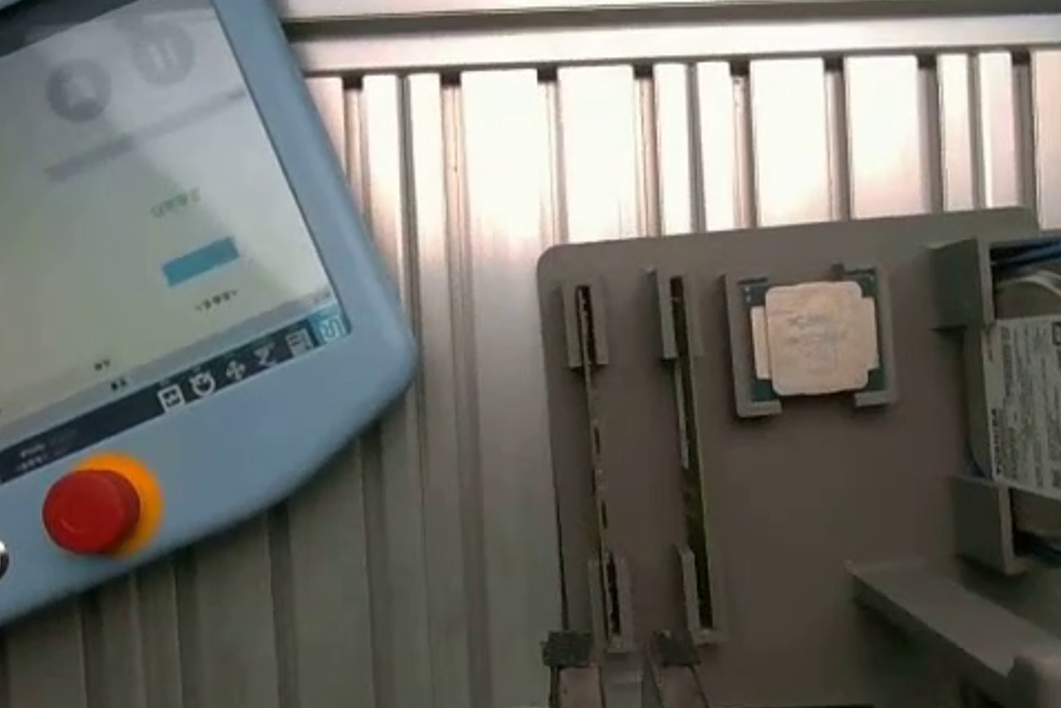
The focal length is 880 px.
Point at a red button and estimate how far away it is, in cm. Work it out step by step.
Pixel: (92, 507)
Endpoints: (43, 511), (138, 511)
Span in pixels = 138 - 43 = 95 px
Physical span: about 3.0 cm
Distance from the camera = focal length * physical span / span in pixels = 880 * 3.0 / 95 = 27.8 cm
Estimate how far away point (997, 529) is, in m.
0.324
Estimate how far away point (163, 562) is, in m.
0.357
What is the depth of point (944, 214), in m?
0.358
